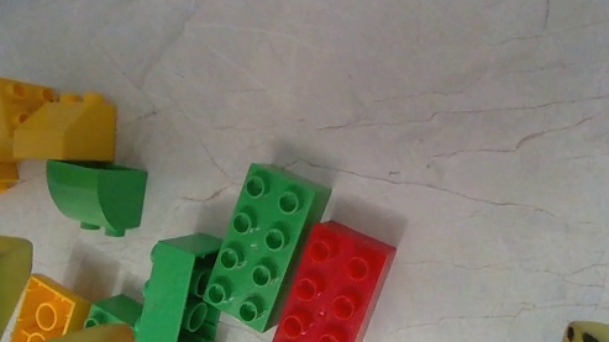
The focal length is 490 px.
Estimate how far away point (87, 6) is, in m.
0.26
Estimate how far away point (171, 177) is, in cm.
23.7
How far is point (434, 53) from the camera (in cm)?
19.7
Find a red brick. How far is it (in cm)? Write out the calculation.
Pixel: (331, 310)
Edges: (287, 295), (366, 325)
Size in pixels = sqrt((366 - 287)^2 + (325 - 295)^2) = 85 px
True size: about 3.3 cm
Depth = focal length * true size / size in pixels = 490 * 3.3 / 85 = 19.0 cm
